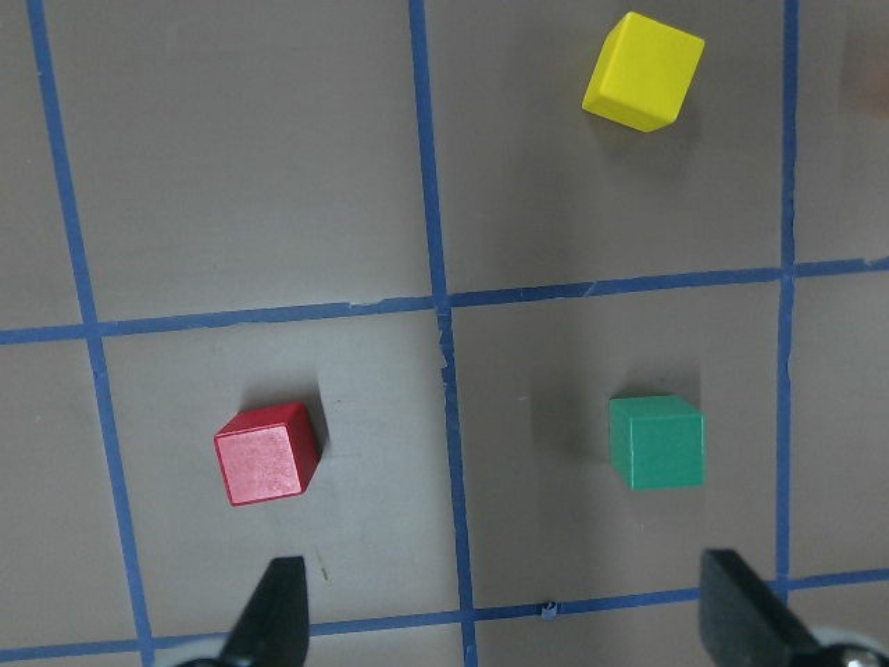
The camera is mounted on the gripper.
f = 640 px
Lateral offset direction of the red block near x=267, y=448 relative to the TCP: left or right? Going by the photo, left.
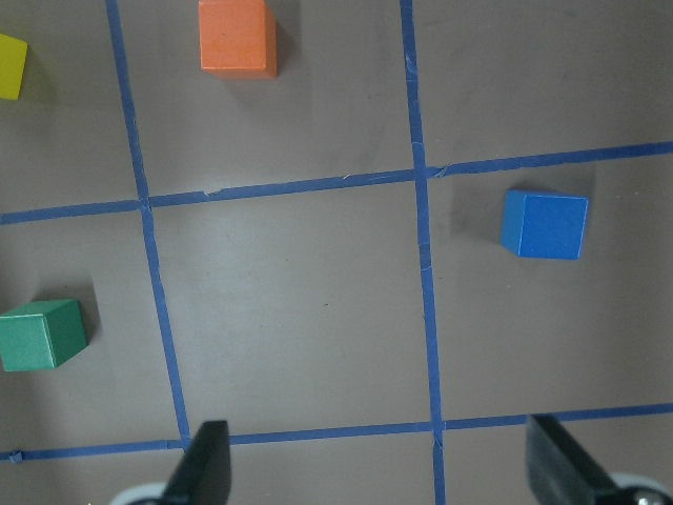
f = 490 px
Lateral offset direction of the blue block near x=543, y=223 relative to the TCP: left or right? Going by the photo, right.
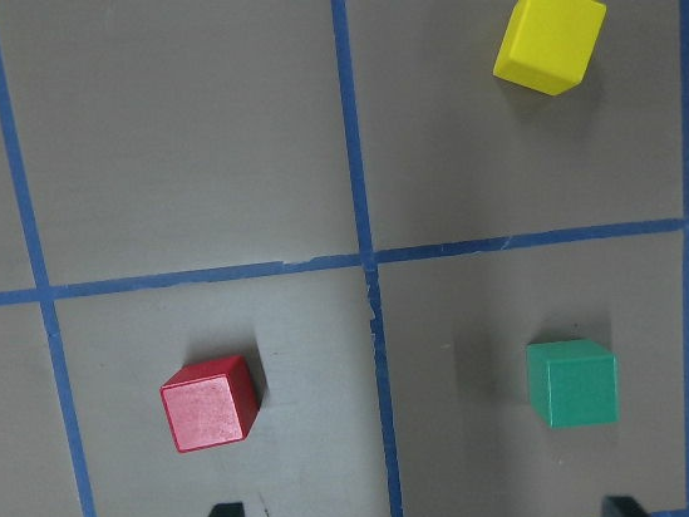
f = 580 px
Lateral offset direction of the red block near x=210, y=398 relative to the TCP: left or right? Going by the photo, left.
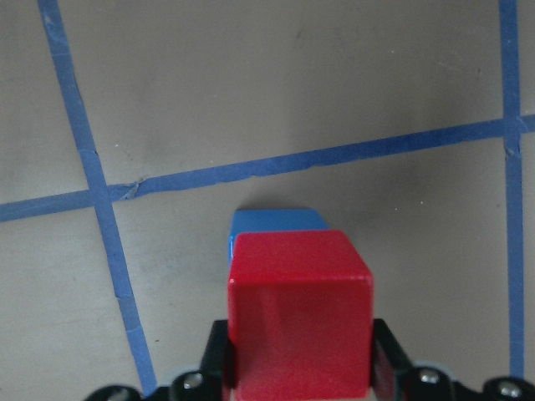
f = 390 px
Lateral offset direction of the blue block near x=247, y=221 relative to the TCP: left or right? Going by the photo, left.
